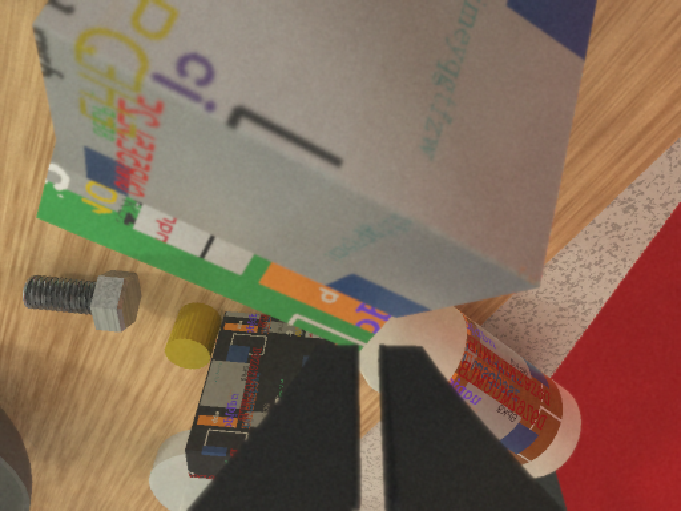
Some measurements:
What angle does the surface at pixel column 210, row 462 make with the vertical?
89°
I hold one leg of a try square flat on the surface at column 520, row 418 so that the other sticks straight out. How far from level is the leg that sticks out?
54°
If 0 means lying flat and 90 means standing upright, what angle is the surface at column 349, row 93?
56°
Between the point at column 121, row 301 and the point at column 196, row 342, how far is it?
37 mm
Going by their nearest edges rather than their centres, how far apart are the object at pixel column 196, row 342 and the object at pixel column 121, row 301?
17 mm
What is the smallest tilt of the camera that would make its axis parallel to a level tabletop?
51°
